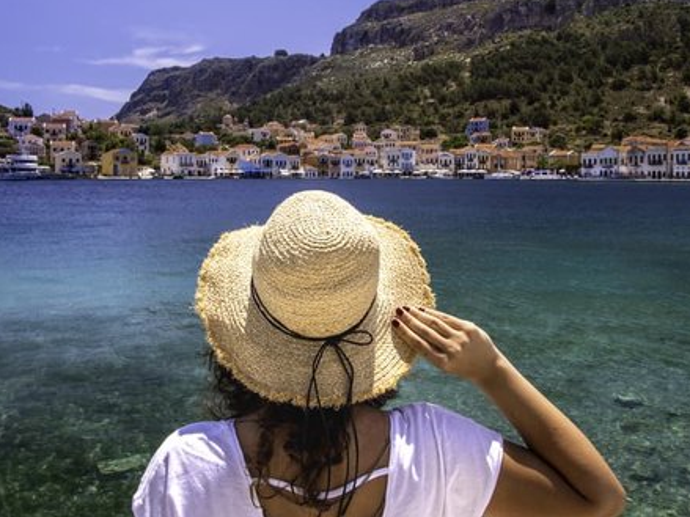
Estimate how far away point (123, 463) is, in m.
5.305
